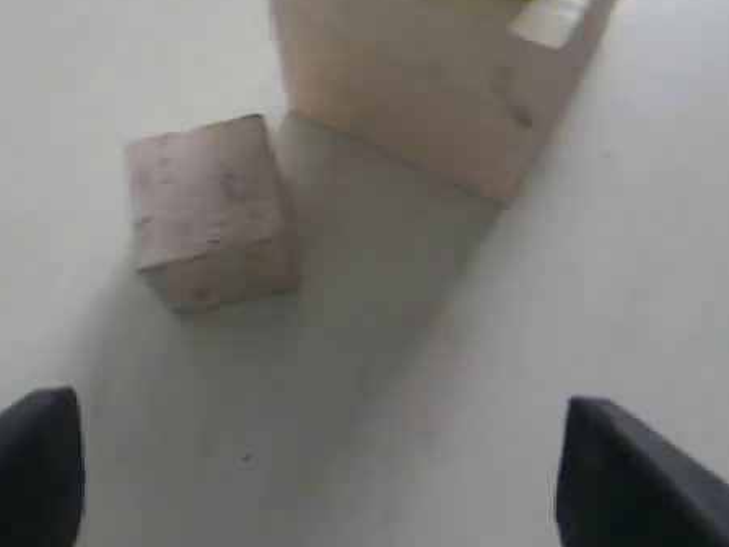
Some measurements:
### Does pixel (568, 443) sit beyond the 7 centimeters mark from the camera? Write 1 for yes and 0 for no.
1

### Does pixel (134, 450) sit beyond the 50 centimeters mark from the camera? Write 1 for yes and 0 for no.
0

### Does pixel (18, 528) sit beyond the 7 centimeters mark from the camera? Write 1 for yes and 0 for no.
1

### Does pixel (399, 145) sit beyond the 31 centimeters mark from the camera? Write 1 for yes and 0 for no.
0

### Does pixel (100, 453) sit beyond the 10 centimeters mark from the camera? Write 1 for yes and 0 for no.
1

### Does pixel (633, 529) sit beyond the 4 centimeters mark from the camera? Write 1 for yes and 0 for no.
1

